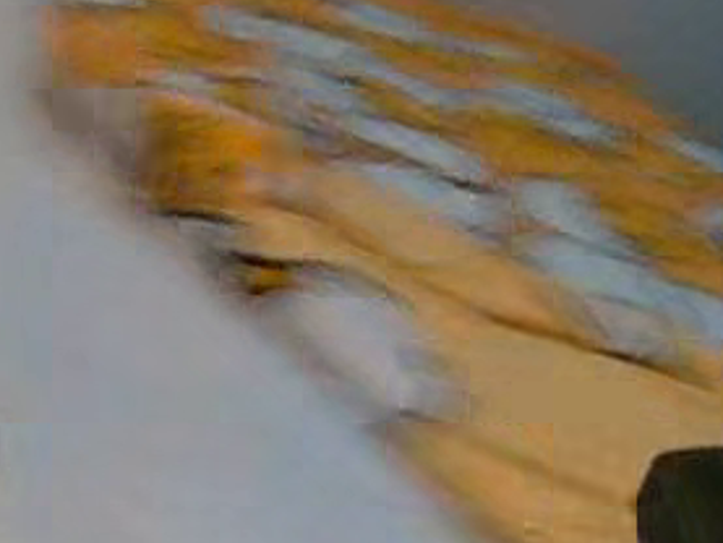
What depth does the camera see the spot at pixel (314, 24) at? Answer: 1.155m
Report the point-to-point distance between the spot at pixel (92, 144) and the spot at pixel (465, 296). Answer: 0.264m
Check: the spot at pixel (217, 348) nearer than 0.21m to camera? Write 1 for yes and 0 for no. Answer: 0
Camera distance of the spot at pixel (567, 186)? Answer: 0.944m
